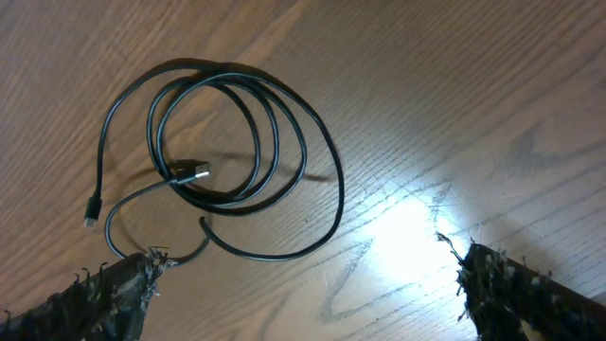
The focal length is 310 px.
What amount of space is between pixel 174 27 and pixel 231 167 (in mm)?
128

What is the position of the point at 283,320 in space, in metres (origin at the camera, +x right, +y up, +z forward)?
(-0.018, -0.165, 0.332)

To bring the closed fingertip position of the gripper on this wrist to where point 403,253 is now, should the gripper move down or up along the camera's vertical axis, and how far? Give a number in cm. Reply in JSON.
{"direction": "down", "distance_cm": 4.4}

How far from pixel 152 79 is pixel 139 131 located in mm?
52

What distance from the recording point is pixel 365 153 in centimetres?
26.3

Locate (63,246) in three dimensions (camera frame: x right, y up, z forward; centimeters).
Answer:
(-27.4, -9.0, 35.2)

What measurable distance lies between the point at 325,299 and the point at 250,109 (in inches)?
8.05

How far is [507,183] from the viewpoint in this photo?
251 mm

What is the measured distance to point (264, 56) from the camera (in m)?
0.252

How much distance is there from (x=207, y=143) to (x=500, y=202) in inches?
10.26

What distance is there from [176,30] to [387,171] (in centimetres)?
21.6

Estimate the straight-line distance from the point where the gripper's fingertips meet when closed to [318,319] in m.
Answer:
0.262

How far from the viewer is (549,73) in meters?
0.223

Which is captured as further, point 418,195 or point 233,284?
point 233,284

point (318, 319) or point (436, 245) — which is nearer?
point (436, 245)

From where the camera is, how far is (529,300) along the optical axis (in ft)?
0.218

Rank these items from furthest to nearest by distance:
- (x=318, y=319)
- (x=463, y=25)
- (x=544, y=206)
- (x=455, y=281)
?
(x=318, y=319), (x=455, y=281), (x=544, y=206), (x=463, y=25)

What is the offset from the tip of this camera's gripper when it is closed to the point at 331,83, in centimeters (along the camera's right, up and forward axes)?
(2.6, 10.4, 15.6)

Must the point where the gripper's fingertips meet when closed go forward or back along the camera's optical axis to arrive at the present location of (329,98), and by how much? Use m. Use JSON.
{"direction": "forward", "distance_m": 0.159}

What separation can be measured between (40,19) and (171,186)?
0.618 ft

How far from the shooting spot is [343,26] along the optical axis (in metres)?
0.236

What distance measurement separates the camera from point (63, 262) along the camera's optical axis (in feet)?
1.181

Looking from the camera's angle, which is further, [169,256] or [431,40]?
[169,256]

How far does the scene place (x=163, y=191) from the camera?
0.308m

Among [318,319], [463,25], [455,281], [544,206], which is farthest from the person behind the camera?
[318,319]

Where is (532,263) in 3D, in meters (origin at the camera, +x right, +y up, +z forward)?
(0.205, -0.084, 0.268)

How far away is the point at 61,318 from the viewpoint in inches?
2.41
